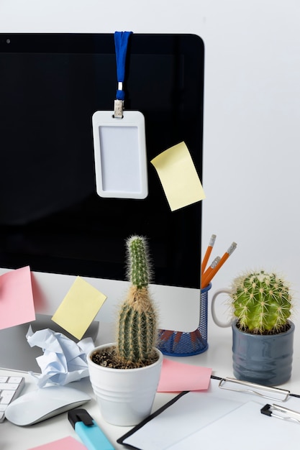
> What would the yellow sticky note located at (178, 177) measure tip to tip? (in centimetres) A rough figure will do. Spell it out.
seven centimetres
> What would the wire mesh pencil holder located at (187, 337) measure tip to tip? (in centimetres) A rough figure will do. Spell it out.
eleven centimetres
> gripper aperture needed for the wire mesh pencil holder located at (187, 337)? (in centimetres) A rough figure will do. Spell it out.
seven centimetres
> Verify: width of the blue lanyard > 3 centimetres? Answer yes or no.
no
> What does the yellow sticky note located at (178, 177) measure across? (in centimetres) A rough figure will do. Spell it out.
five centimetres
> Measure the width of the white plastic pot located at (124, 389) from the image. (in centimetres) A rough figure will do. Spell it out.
eight centimetres
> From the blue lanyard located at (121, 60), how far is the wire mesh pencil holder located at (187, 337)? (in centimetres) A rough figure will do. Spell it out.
thirty-nine centimetres
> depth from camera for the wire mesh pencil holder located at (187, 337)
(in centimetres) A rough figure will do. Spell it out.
one hundred thirty-one centimetres
